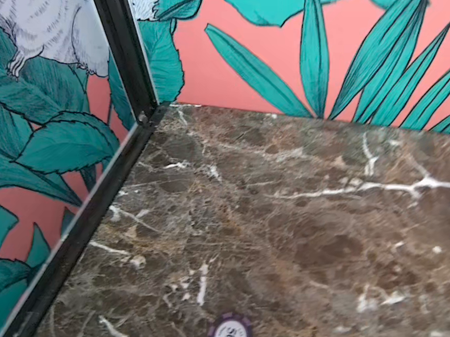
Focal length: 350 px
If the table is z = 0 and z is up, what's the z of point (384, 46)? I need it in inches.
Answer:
3.4 inches
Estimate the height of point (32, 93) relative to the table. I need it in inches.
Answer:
4.1 inches
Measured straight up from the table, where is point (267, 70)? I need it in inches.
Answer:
1.7 inches
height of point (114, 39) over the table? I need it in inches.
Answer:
3.4 inches
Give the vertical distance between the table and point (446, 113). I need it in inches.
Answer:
0.0 inches
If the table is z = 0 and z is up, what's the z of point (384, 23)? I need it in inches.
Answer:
4.5 inches
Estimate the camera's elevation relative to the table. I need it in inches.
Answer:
12.2 inches
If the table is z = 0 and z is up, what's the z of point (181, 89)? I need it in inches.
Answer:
0.0 inches
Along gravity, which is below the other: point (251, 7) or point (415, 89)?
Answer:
Point (415, 89)
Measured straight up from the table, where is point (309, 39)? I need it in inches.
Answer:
3.5 inches
